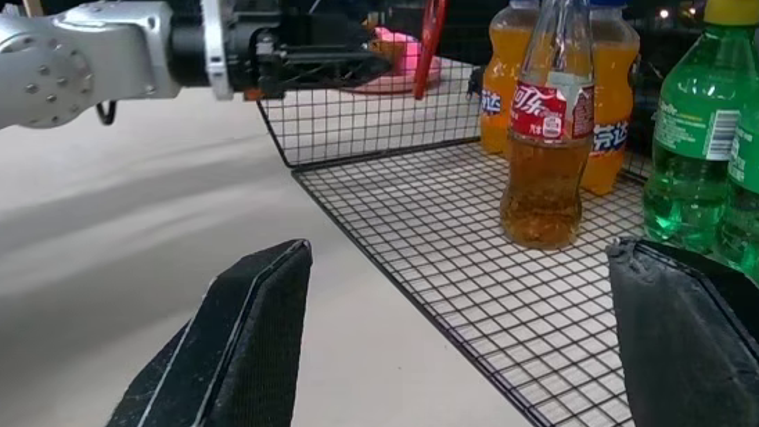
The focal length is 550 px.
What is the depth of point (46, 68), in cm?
29.9
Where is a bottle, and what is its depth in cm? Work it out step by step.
Location: (547, 139)
Opposite edges: (511, 105), (593, 114)
Apparent span = √((593 - 511)² + (114 - 105)²) = 82 px
True span ≈ 5.2 cm
Distance = focal length × true span / apparent span = 550 × 5.2 / 82 = 34.9 cm
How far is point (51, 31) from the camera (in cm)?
30.3
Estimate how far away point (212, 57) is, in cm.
34.7
